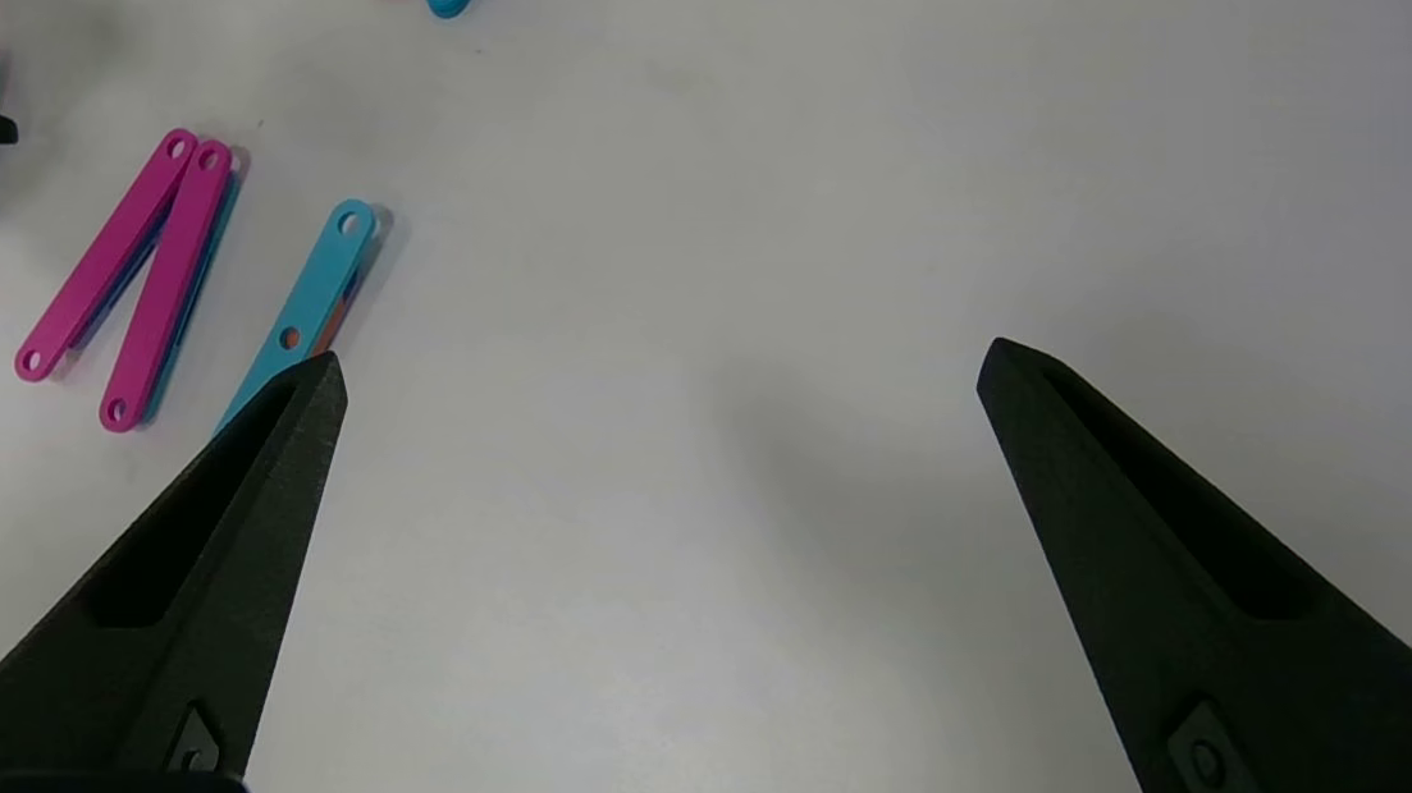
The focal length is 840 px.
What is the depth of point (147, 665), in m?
0.07
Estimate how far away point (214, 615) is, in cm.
8.4
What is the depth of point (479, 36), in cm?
34.0
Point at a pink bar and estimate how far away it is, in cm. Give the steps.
Pixel: (123, 234)
Opposite edges: (25, 379), (193, 134)
Apparent size = √((193 − 25)² + (379 − 134)²) = 297 px
Physical size ≈ 12.9 cm
Depth = focal length × physical size ÷ apparent size = 840 × 12.9 ÷ 297 = 36.5 cm
